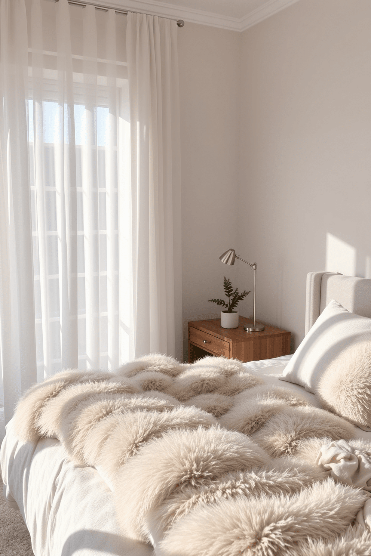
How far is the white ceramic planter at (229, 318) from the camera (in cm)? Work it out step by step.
Endpoints: (220, 319), (238, 319)
Physical span ≈ 12.6 cm
Span in pixels = 238 - 220 = 18 px
Focal length ≈ 470 px
Depth = focal length * physical span / span in pixels = 470 * 12.6 / 18 = 329.0 cm
